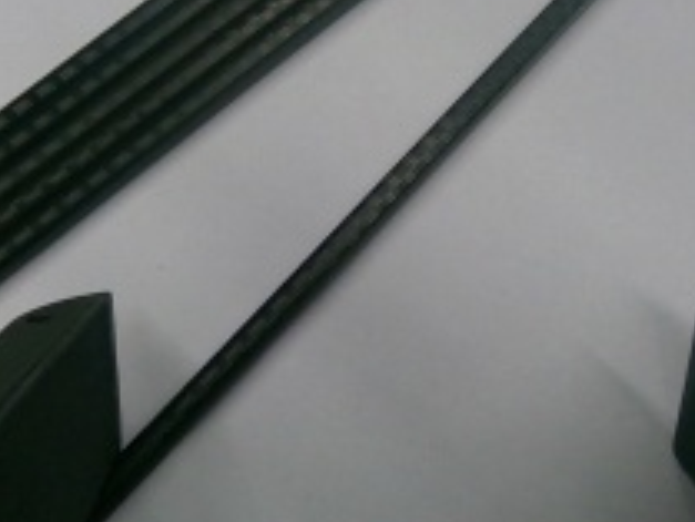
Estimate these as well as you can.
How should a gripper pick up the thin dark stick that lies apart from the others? Pinch it gently across its narrow width.
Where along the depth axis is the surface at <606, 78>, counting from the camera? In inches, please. 5.3 inches, roughly.
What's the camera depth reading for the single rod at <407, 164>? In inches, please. Somewhere near 4.9 inches.
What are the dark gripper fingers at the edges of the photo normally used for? They are used to grasp and hold objects.
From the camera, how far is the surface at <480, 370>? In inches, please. Somewhere near 4.4 inches.
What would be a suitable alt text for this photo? A dark, slender stick lies diagonally on a pale surface, apart from a row of similar sticks.
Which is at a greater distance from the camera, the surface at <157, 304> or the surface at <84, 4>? Looks like the surface at <84, 4>.
